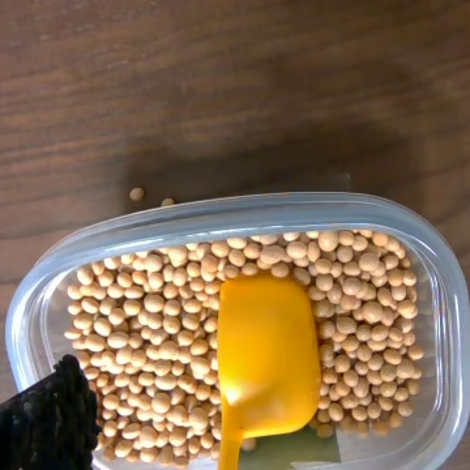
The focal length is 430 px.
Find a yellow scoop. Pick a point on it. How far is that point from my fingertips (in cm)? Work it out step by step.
Where the fingertips would meet: pixel (286, 388), depth ≈ 9.5 cm
Yellow scoop: pixel (269, 364), depth ≈ 15.6 cm
Forward = object depth − fingertip depth = 15.6 − 9.5 = 6.1 cm
Right of the fingertips ≈ -0.6 cm
Down from the fingertips ≈ 1.4 cm
Distance = √(forward² + right² + down²) = √(6.1² + (-0.6)² + 1.4²) = 6.3 cm
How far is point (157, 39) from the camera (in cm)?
19.0
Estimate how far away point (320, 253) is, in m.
0.16
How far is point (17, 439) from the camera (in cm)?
7.2
